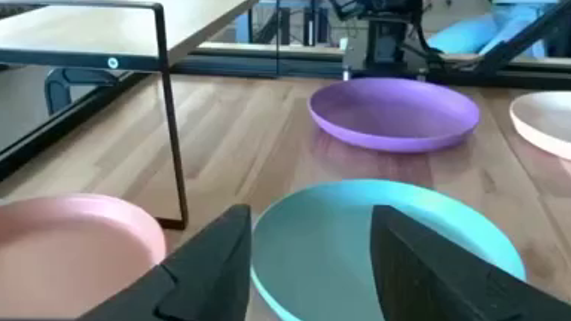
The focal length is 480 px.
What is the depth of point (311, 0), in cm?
175.7
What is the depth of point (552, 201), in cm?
42.5
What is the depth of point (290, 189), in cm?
45.0
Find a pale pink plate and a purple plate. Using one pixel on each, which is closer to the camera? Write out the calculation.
Pale pink plate: pixel (37, 257), depth ~ 36.2 cm
Purple plate: pixel (384, 115), depth ~ 60.6 cm
Depths: 36.2 < 60.6
Answer: pale pink plate
